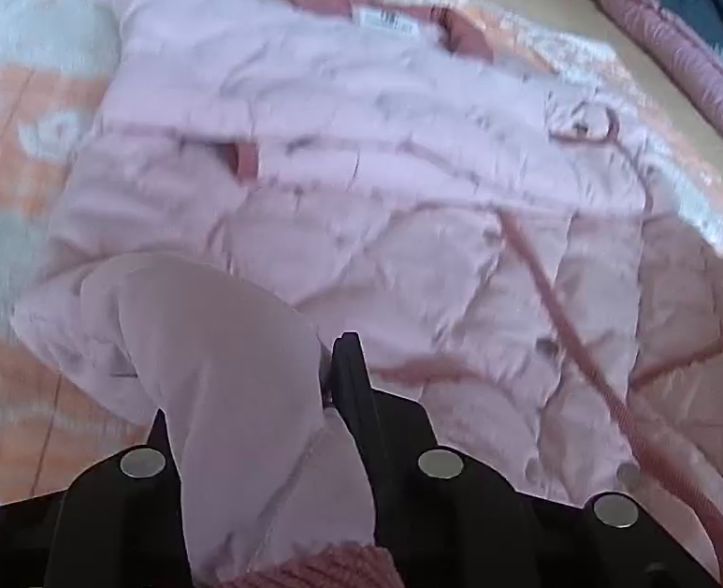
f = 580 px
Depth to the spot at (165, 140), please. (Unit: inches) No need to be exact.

I'd say 13 in.

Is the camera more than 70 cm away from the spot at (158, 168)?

no

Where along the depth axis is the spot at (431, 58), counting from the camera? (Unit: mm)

Somewhere near 436 mm.

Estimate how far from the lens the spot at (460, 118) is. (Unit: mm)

Depth: 391 mm.

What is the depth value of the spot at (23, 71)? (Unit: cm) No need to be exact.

Looks like 37 cm.

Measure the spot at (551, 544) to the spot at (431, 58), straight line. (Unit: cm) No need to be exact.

roughly 43 cm

